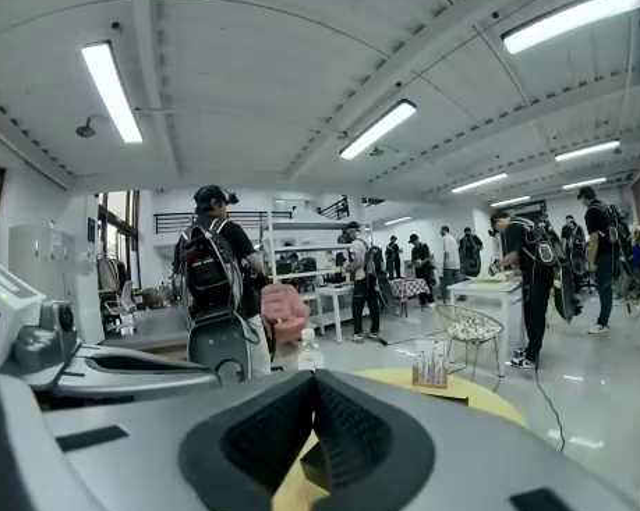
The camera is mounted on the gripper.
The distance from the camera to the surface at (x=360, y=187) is 4.5 m.
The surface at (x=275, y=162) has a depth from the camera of 3.4 m.
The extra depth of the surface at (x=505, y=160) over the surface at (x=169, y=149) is 1.0 m.
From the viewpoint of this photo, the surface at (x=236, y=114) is 2.2 m away.
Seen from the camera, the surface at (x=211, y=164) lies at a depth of 3.2 m.
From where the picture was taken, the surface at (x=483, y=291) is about 1.5 m away.
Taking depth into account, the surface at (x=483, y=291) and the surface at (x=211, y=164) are 4.0 m apart.
